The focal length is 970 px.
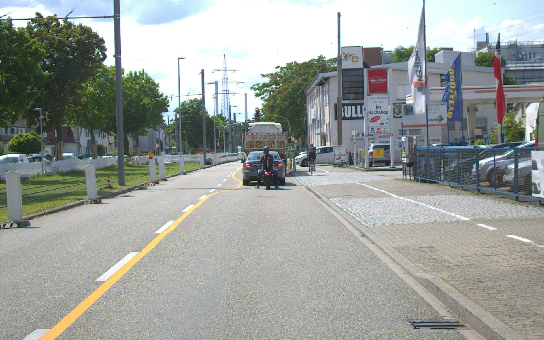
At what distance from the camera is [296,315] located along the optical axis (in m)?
9.05

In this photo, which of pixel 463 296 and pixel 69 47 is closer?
pixel 463 296

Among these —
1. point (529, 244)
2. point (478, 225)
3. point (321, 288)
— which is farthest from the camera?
point (478, 225)

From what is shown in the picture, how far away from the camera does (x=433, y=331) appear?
840cm

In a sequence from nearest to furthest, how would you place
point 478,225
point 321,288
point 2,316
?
point 2,316 → point 321,288 → point 478,225

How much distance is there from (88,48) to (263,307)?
65.1 m

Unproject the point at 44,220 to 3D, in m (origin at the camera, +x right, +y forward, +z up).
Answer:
(-5.16, 22.24, -1.22)

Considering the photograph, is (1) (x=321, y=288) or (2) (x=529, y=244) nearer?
(1) (x=321, y=288)

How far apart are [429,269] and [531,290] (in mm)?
2627

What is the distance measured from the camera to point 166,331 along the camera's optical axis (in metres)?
8.34

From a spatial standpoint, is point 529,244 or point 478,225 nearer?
point 529,244

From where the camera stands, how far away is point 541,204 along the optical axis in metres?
22.1

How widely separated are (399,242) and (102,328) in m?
7.93

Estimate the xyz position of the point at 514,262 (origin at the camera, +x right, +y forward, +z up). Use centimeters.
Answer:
(308, 1228, -120)

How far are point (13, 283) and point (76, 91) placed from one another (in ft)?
213

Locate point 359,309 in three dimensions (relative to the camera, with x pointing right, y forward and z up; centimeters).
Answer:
(87, 938, -137)

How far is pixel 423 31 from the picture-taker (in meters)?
35.0

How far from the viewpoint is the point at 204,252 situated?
14202 millimetres

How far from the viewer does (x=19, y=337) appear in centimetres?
797

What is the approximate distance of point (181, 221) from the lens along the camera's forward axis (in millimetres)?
19729

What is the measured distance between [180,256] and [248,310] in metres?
4.53

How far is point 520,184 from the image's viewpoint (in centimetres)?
2351

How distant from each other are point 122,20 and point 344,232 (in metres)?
27.8
